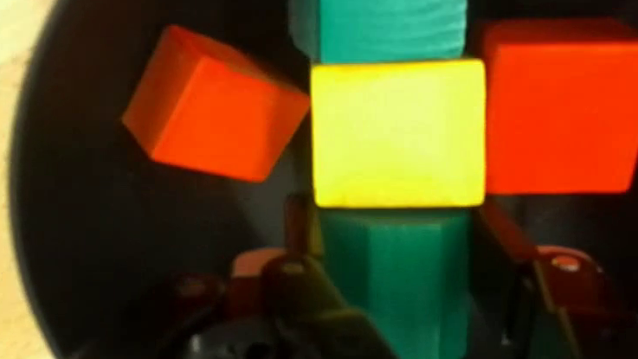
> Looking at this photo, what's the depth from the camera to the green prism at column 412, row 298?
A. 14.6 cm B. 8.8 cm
A. 14.6 cm
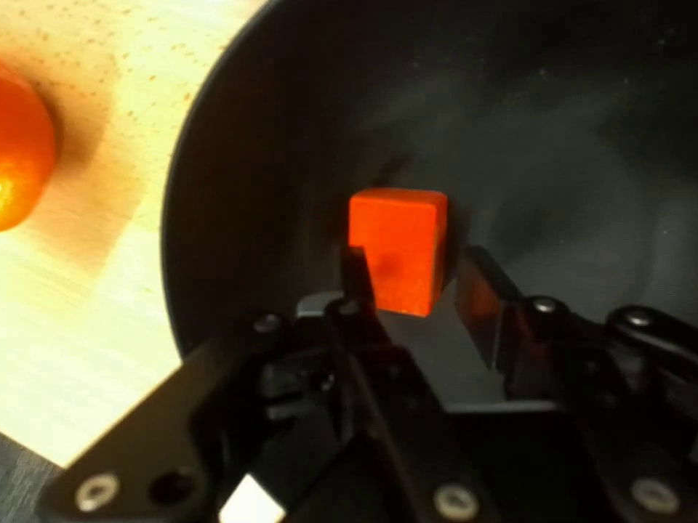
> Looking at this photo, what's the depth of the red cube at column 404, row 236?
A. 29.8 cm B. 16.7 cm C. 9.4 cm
B. 16.7 cm
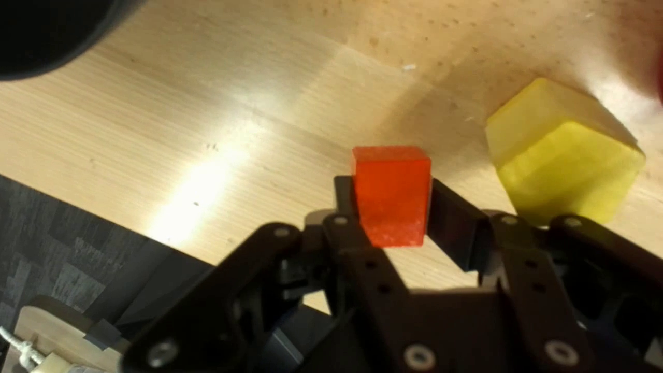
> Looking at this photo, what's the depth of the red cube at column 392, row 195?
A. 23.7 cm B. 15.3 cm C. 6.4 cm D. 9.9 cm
B. 15.3 cm
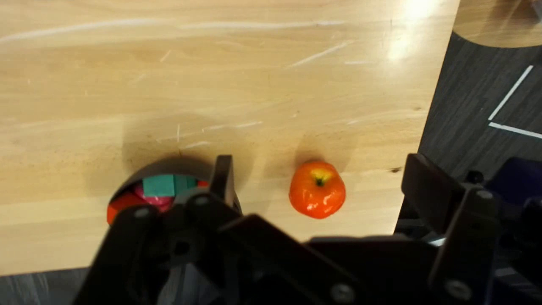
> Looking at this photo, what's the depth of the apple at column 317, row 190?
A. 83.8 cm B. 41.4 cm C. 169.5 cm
B. 41.4 cm
